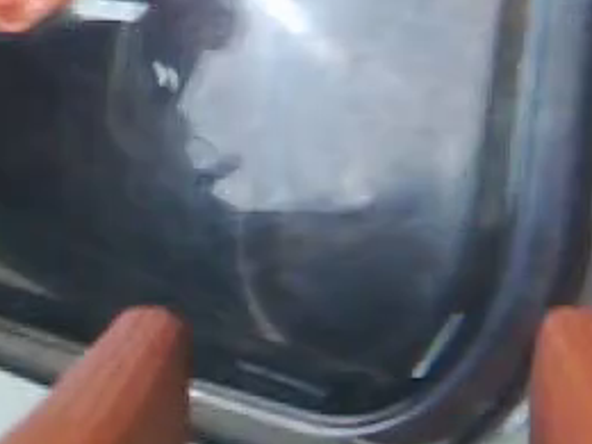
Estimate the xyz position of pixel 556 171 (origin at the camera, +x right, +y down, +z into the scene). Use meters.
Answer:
(0.031, -0.006, 0.134)

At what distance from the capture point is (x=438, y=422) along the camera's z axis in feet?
0.476

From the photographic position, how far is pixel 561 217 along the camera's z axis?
0.441 ft

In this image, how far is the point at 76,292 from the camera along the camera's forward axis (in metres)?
0.197

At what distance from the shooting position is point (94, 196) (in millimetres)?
196

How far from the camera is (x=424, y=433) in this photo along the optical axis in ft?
0.481

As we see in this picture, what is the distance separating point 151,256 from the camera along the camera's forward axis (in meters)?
0.186

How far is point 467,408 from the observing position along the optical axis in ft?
0.467

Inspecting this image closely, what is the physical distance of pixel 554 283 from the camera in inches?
5.33

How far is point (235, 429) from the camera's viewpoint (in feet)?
0.546
